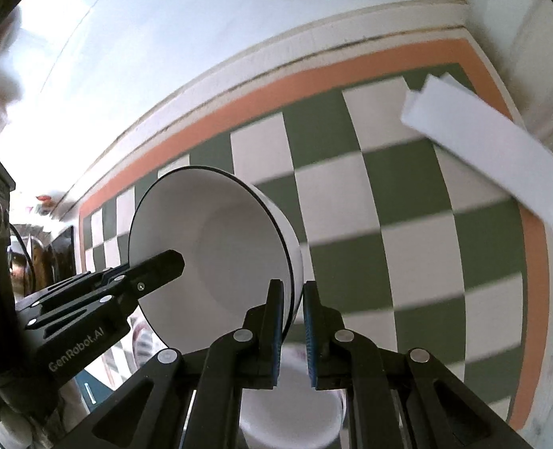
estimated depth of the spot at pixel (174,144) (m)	0.352
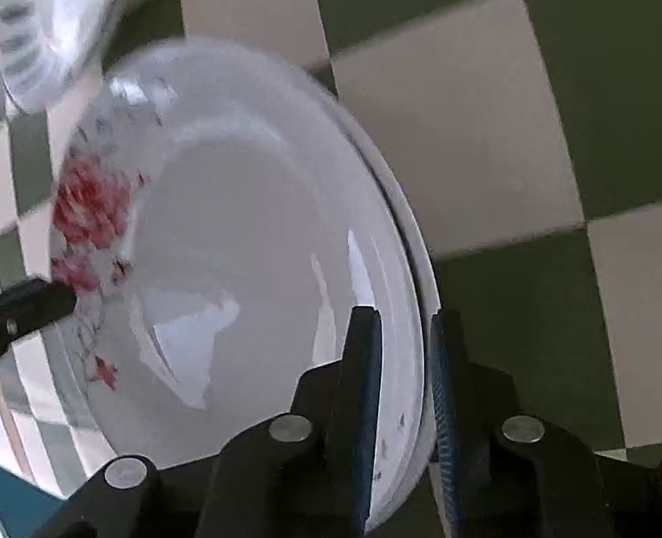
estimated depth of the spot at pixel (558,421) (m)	0.154
